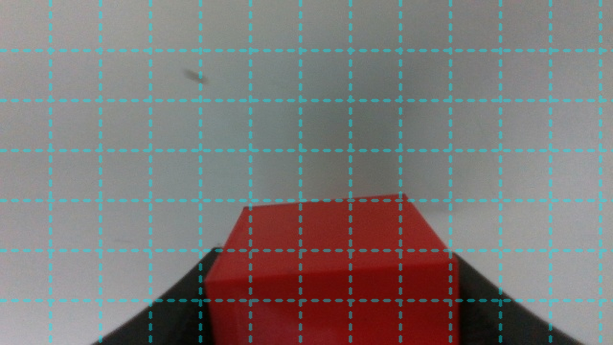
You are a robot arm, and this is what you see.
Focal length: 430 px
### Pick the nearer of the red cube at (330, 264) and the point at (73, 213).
That's the red cube at (330, 264).

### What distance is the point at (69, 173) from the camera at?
Estimated at 14.8 centimeters.

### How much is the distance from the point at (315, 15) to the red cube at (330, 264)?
It's about 8.8 centimeters.

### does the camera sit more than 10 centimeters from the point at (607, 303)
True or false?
True

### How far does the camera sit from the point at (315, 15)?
The camera is 14.0 centimeters from the point at (315, 15).

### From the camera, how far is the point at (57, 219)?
It's about 15.2 centimeters away.

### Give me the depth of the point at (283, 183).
That's 15.4 centimeters.

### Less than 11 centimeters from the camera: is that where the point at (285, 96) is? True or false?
False

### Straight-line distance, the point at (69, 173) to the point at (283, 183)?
approx 7.3 centimeters

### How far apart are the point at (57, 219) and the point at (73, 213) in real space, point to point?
Close to 0.6 centimeters.

